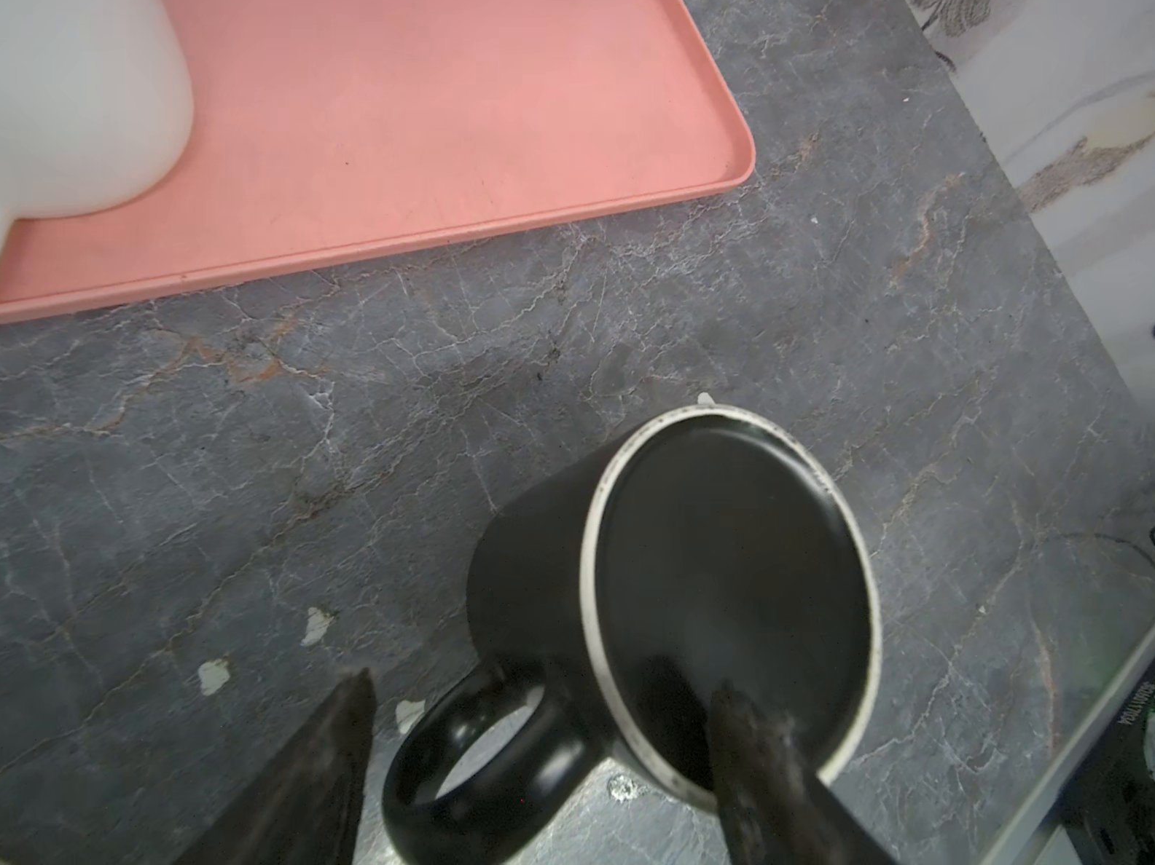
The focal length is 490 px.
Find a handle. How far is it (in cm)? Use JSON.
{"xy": [471, 826], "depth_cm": 9.1}
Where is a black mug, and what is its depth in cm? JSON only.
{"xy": [670, 571], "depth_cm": 10.4}
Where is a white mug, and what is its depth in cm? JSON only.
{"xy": [14, 102], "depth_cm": 12.6}
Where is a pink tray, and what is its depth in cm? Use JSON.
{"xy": [413, 120], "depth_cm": 22.3}
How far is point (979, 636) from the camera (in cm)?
26.4
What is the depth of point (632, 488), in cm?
10.5
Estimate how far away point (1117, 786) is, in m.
0.253
